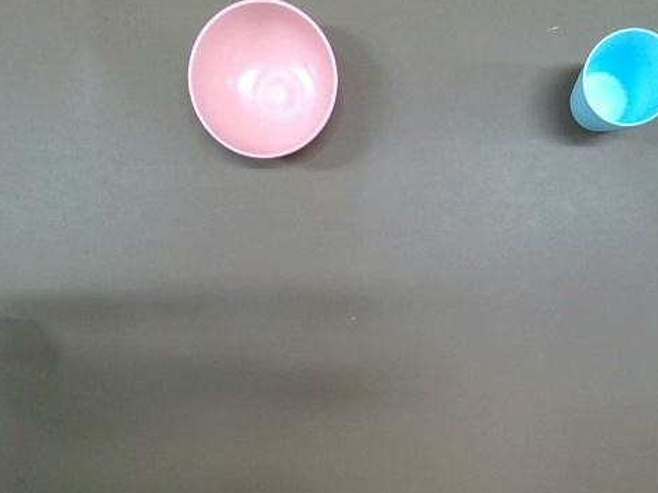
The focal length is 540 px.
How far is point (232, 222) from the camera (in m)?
0.544
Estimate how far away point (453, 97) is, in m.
0.514
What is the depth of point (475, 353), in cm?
55.3
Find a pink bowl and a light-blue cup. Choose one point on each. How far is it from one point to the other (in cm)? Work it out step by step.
Pink bowl: at (261, 58), depth ≈ 50.3 cm
Light-blue cup: at (628, 79), depth ≈ 49.1 cm
Difference in the image plane ≈ 34.3 cm
Depth difference = 50.3 - 49.1 = 1.2 cm
Straight-line distance = √(difference in the image plane² + depth difference²) = √(34.3² + 1.2²) = 34.3 cm
